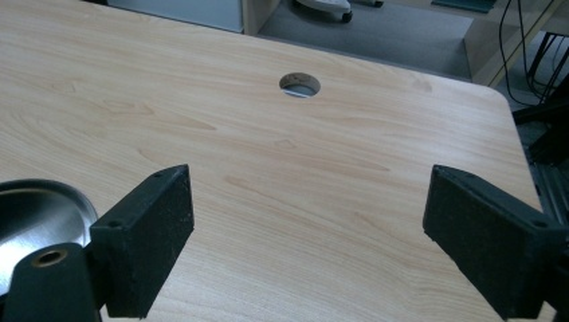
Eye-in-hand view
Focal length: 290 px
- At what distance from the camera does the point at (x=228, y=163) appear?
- 10.7 inches
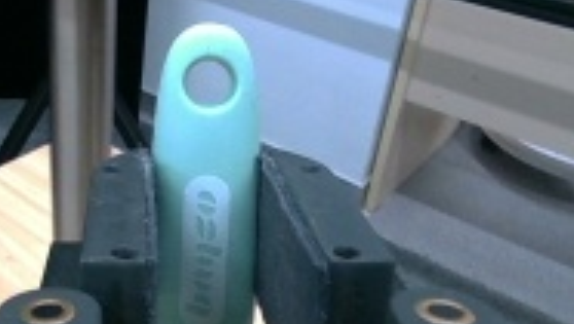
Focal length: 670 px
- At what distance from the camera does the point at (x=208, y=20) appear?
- 68.6 inches
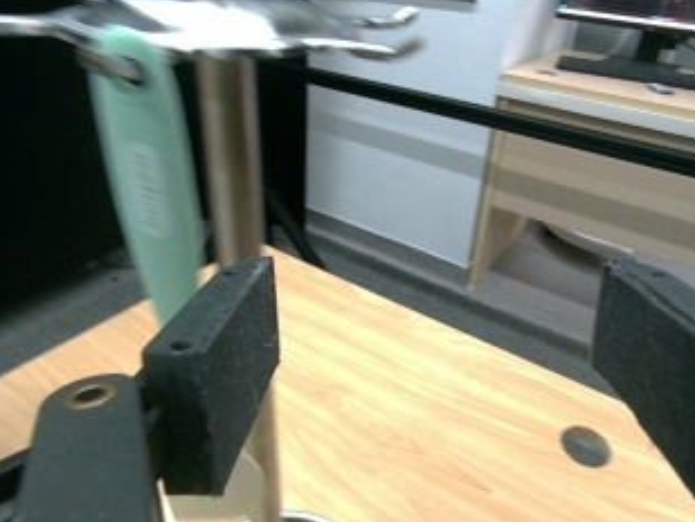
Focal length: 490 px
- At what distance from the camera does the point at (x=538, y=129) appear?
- 40.4 inches
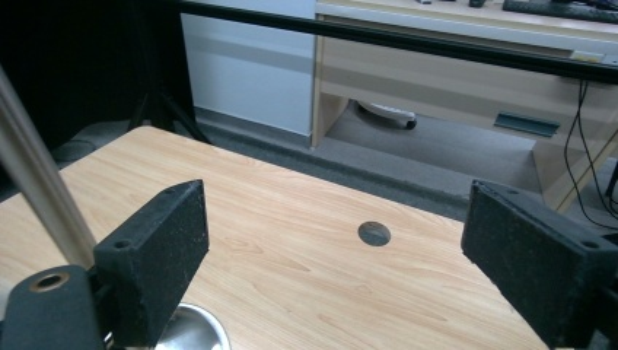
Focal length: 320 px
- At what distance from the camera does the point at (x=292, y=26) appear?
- 41.6 inches
